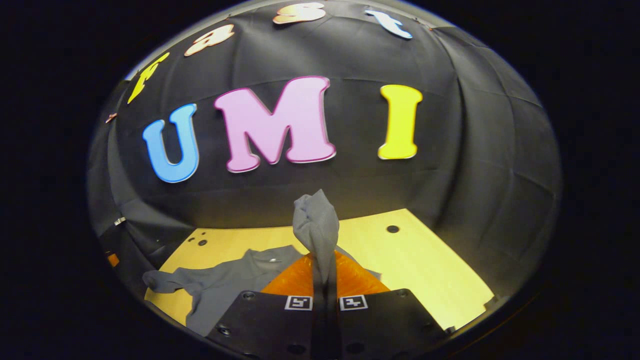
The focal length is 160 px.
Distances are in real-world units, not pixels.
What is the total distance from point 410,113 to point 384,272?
594 mm

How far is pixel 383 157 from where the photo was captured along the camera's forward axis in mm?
531

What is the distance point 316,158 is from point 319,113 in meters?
0.158

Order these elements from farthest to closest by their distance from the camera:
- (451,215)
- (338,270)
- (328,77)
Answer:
1. (451,215)
2. (328,77)
3. (338,270)

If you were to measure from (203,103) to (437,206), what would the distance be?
108.2cm

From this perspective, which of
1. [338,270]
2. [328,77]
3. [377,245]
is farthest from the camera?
[377,245]

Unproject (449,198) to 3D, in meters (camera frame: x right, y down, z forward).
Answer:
(0.618, 0.080, 0.588)

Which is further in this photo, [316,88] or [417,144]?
[417,144]

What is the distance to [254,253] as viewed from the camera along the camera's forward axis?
47.4 cm

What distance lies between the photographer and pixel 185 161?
424 mm

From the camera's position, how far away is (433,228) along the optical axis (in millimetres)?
661

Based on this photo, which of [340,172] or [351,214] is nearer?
[340,172]

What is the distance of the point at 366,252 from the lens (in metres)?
0.463

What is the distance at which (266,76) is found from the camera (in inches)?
14.06

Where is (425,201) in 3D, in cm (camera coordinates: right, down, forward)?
(50.1, 9.3, 64.6)

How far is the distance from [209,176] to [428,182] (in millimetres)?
904

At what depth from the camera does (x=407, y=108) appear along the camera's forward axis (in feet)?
1.469

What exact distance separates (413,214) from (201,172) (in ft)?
3.080

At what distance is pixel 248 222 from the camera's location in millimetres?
614

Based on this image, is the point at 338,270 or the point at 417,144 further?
the point at 417,144

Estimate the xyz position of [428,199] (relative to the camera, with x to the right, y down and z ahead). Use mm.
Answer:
(512, 82, 640)

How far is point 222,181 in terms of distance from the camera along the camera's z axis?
496 mm

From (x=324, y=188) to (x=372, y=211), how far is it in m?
0.261
